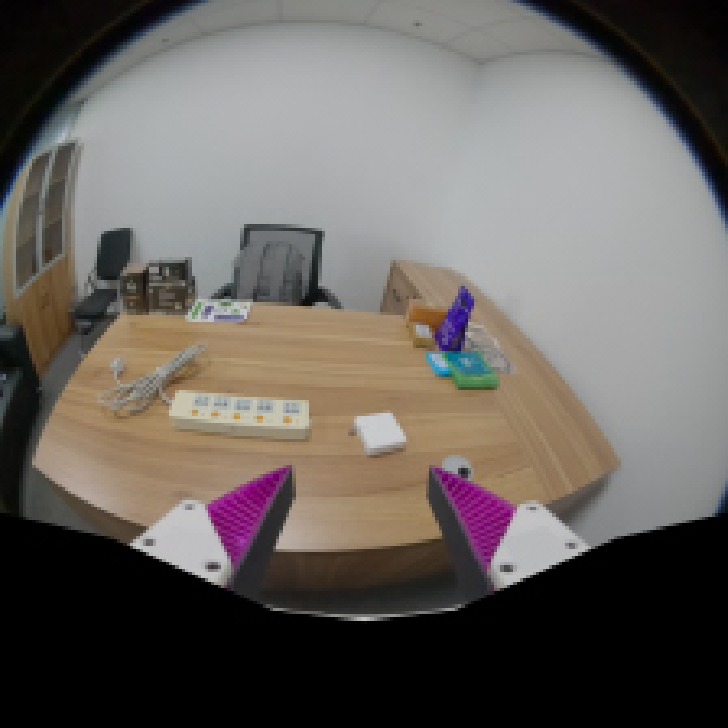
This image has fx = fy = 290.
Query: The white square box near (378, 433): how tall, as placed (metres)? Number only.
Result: 0.029
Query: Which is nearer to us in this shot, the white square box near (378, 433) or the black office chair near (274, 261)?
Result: white square box
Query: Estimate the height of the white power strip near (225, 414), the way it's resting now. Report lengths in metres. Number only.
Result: 0.036
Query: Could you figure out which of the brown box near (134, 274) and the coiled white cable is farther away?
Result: brown box
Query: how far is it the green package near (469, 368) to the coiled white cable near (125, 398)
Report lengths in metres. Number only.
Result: 0.851
